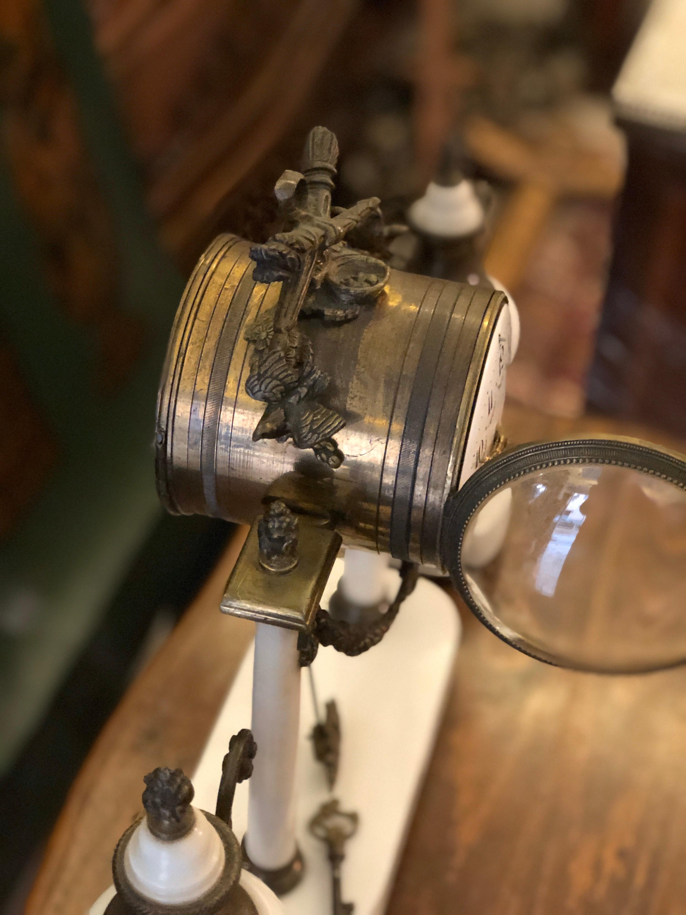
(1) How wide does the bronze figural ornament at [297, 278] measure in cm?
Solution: 3.3
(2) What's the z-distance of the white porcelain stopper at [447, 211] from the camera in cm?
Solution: 51.7
